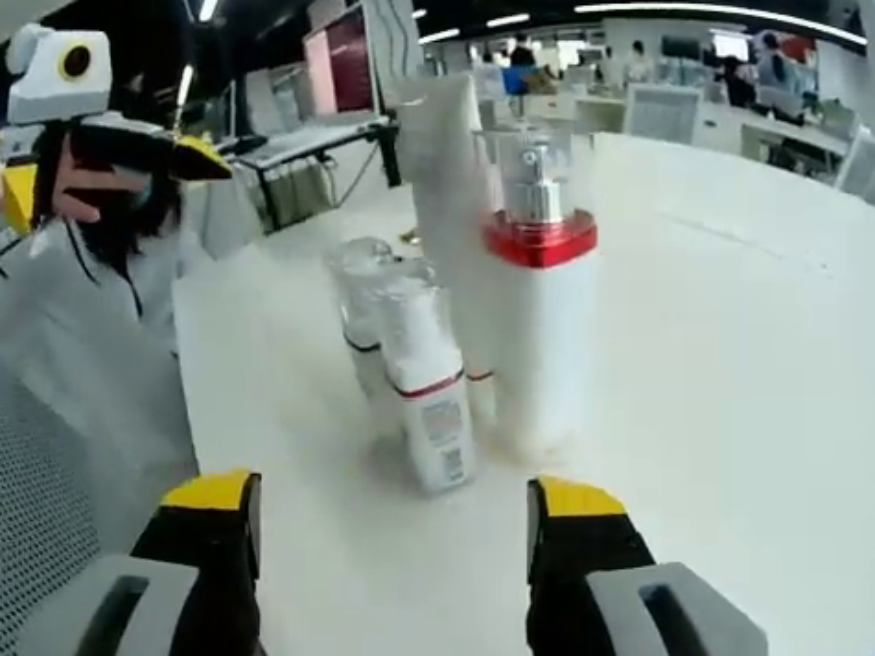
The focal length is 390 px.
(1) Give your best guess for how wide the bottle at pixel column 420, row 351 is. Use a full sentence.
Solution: The breadth of the bottle at pixel column 420, row 351 is about 3 cm.
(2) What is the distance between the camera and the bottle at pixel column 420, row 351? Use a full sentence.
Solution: The z-distance from the camera to the bottle at pixel column 420, row 351 is 14 cm.
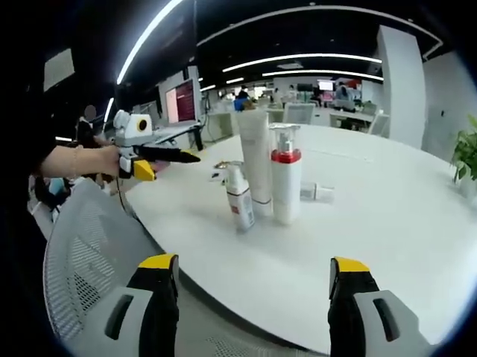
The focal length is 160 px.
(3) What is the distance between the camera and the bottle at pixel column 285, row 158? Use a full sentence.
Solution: The z-distance from the camera to the bottle at pixel column 285, row 158 is 21 cm.
